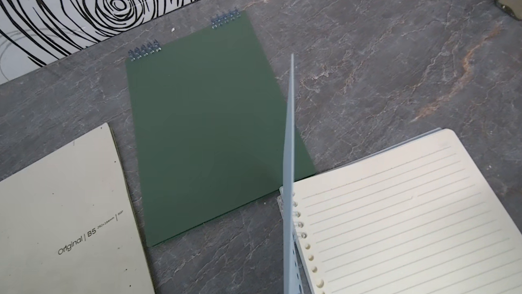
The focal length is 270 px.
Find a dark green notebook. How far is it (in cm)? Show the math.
Pixel: (207, 101)
Edge pixels: (137, 153), (282, 95)
Apparent size = sqrt((282 - 137)^2 + (153 - 95)^2) = 156 px
Real size ≈ 18.6 cm
Depth = focal length * real size / apparent size = 270 * 18.6 / 156 = 32.2 cm
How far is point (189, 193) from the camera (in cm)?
29.6
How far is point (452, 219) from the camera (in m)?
0.25
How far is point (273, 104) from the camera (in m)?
0.33
